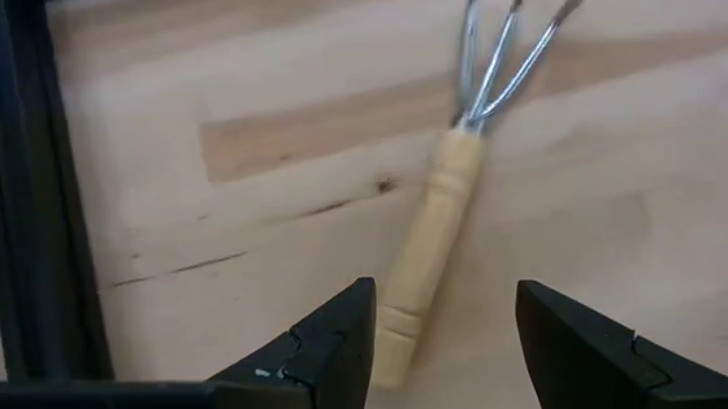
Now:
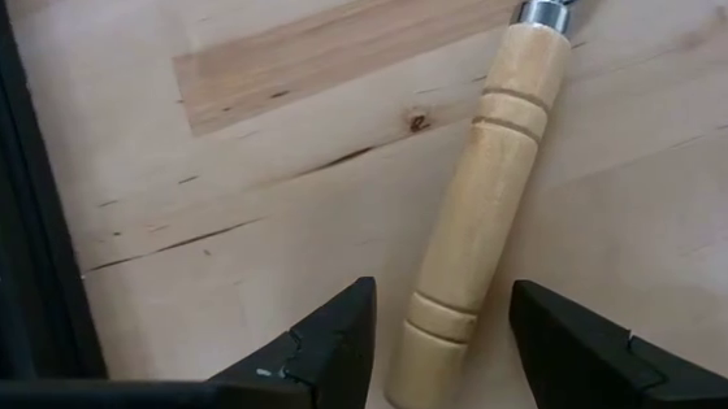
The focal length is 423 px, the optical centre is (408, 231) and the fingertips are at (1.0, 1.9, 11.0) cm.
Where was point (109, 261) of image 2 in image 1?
[126, 280]
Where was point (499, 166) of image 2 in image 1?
[441, 218]
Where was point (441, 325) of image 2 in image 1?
[397, 324]
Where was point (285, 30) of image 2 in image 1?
[290, 113]
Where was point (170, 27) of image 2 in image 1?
[199, 102]
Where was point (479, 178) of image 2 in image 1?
[427, 225]
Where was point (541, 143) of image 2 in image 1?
[468, 203]
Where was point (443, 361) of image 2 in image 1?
[398, 350]
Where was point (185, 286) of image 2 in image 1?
[190, 301]
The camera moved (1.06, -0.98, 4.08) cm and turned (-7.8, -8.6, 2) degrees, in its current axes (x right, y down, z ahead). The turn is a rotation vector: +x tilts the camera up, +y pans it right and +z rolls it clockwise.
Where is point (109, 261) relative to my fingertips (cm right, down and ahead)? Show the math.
Same point in image 1: (126, 280)
Lens distortion: small
Without the rotation = (126, 280) rotated by (7.8, 8.6, -2) degrees = (212, 228)
Parallax in x = 212 − 109 = 103 px
Pixels from centre = 212 − 408 = -196 px
Depth = (focal length × move right − pixels from centre × move ahead) / parallax = (423 × 1.06 − (-196) × 4.08) / 103 = (448.38 − (-799.68)) / 103 = 1248.06 / 103 = 12.1 cm
Right of the camera ≈ -8.7 cm
Down from the camera ≈ 0.9 cm
From the fingertips = (right, down, depth) − fingertips = (-8.7, 0.9, 12.1) − (1.0, 1.9, 11.0) = (-9.7, -1.0, 1.1) cm
Between the fingers? no
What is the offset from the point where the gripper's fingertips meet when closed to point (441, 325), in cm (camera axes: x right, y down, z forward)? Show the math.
Same point in image 1: (397, 324)
Lens distortion: small
Without the rotation = (397, 324) rotated by (7.8, 8.6, -2) degrees = (463, 265)
Parallax in y = 265 − 325 = -60 px
Pixels from centre = 265 − 231 = 34 px
Depth = (focal length × move down − pixels from centre × move ahead) / parallax = (423 × (-0.98) − 34 × 4.08) / (-60) = (-414.54 − 138.72) / (-60) = -553.26 / (-60) = 9.2 cm
Right of the camera = (x − centre x) × depth / focal length = (441 − 408) × 9.2 / 423 = 0.7 cm
Down from the camera = (y − centre y) × depth / focal length = (325 − 231) × 9.2 / 423 = 2.0 cm
From the fingertips = (right, down, depth) − fingertips = (0.7, 2.0, 9.2) − (1.0, 1.9, 11.0) = (-0.3, 0.1, -1.8) cm
Between the fingers? yes
